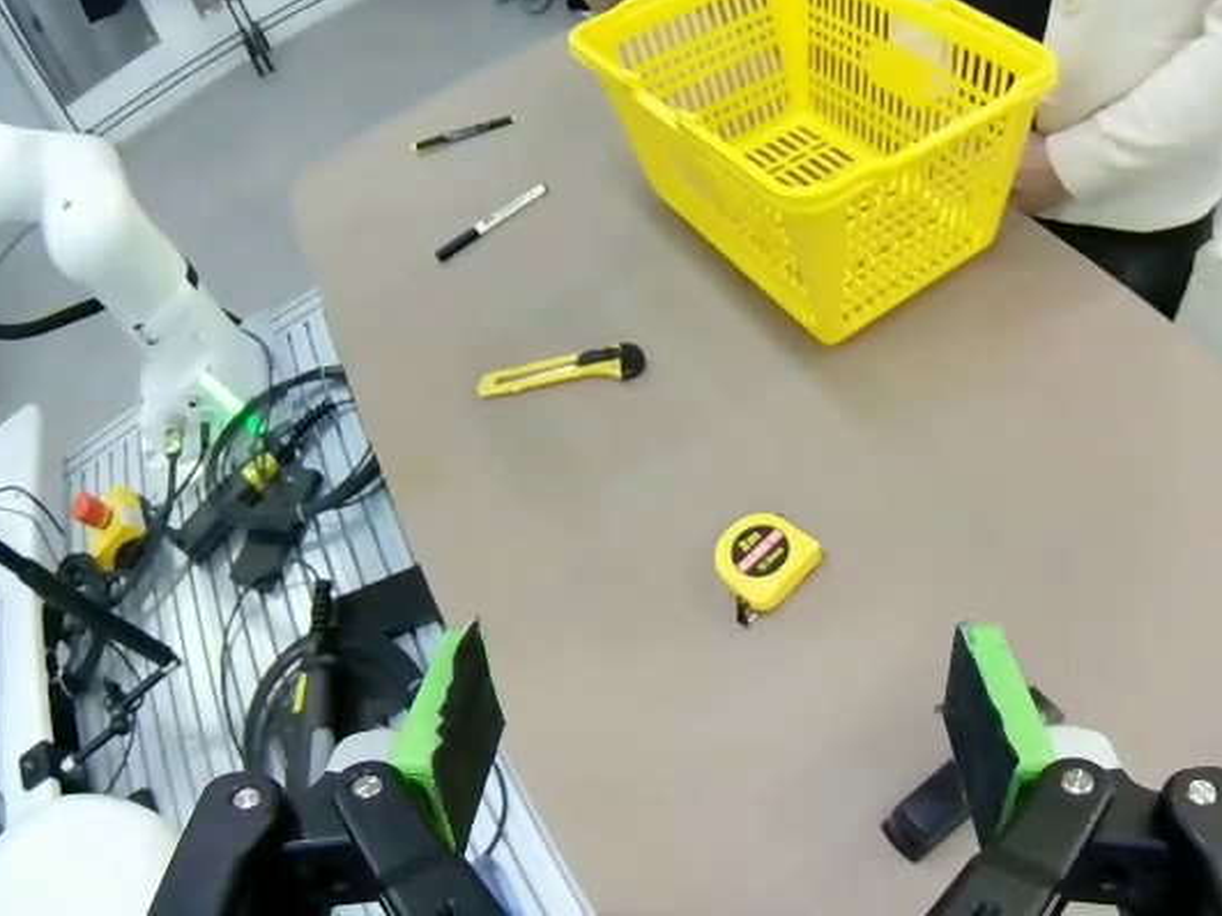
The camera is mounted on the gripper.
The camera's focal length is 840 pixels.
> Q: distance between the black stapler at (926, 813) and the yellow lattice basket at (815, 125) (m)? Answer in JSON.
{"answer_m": 0.65}
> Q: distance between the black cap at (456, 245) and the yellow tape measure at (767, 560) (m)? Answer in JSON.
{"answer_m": 0.49}
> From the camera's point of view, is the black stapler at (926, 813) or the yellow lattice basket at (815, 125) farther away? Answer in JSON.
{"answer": "yellow lattice basket"}
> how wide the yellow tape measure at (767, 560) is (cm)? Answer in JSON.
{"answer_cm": 6}
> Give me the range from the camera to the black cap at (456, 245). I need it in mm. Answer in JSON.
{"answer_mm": 826}
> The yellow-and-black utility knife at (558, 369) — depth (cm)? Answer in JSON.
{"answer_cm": 69}
